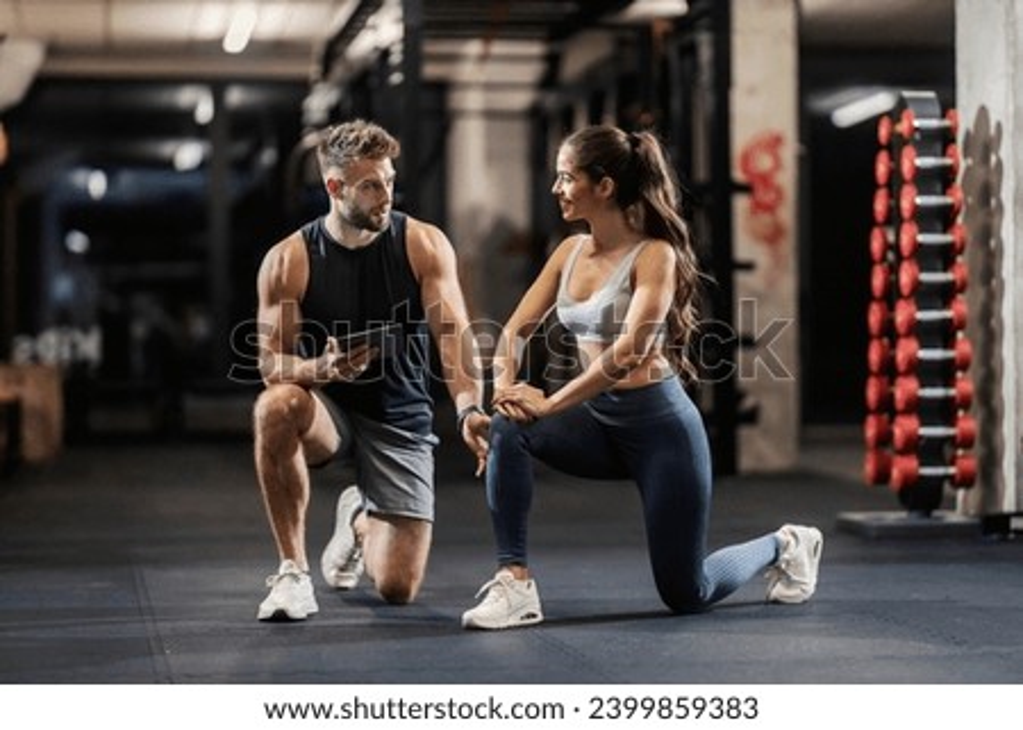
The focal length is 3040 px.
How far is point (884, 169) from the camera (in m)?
12.843
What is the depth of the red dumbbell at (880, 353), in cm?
1296.2
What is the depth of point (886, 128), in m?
12.780
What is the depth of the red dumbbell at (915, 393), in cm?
1247.3
